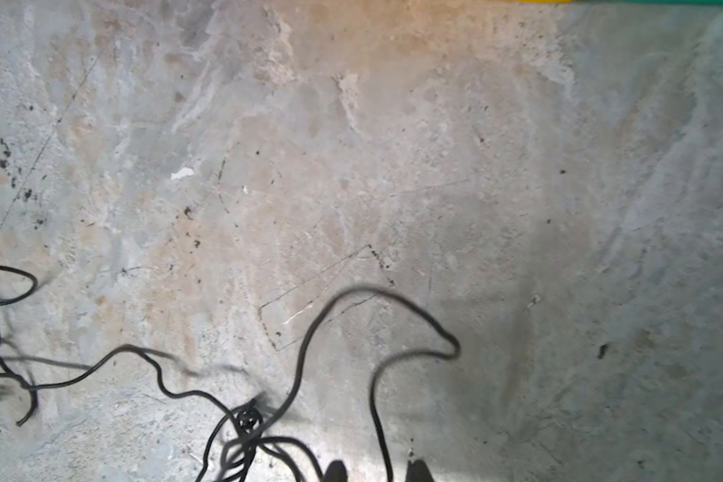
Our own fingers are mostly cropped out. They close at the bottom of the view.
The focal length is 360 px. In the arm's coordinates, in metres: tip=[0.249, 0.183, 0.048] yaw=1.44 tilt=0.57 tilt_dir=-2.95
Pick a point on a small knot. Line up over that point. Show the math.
Small knot: at (248, 419)
Spot straight below the gripper: (393, 423)
Error right in the image ≈ -0.060 m
Error up in the image ≈ -0.002 m
Image right, in the arm's axes = (cos(yaw), sin(yaw)) = (cos(1.44), sin(1.44)) = (0.130, 0.991)
Image up, in the arm's axes = (-sin(yaw), cos(yaw)) = (-0.991, 0.130)
Move = error right * image right + error up * image up = -0.060 * (0.130, 0.991) + (-0.002) * (-0.991, 0.130) = (-0.006, -0.060) m
New position = tip + move = (0.249, 0.183) + (-0.006, -0.060) = (0.243, 0.123) m
Length of the move = sqrt((-0.006)^2 + (-0.060)^2) = 0.060 m
Lined up before moving (within 0.02 m)? 0.060 >= 0.02, so no
